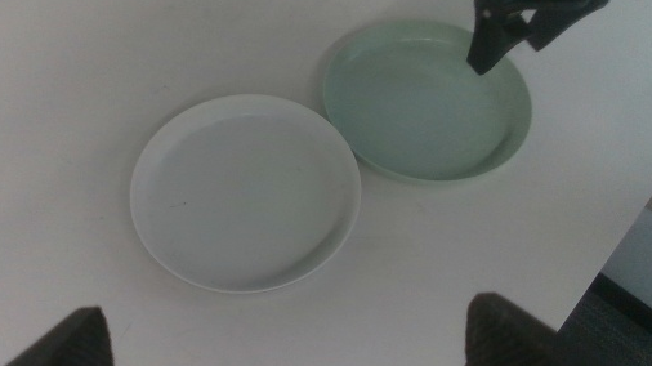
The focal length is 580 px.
width (the mint green bowl) (centimetres) = 18.9
range to the mint green bowl (centimetres) = 55.2
